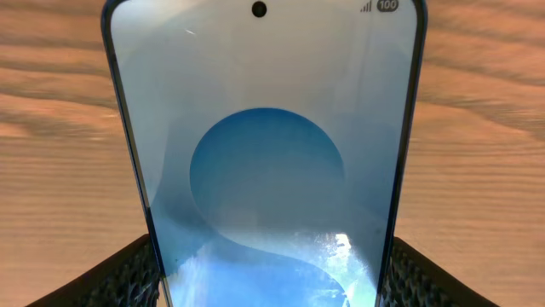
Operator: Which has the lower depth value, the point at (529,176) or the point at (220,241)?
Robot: That would be the point at (220,241).
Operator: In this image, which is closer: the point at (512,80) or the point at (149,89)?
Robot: The point at (149,89) is closer to the camera.
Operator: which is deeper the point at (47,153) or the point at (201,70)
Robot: The point at (47,153) is deeper.
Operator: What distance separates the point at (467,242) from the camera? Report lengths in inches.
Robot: Somewhere near 5.5 inches.
